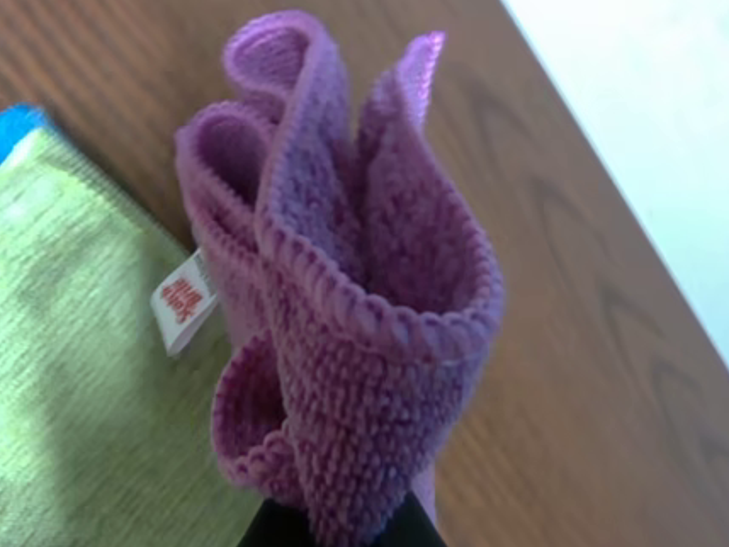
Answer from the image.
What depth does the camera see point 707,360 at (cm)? 56.5
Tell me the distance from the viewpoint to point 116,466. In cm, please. 16.6
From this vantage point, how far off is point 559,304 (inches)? 16.4
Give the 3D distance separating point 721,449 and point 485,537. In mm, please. 350
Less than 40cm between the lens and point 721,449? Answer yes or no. no
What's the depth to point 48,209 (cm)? 14.7
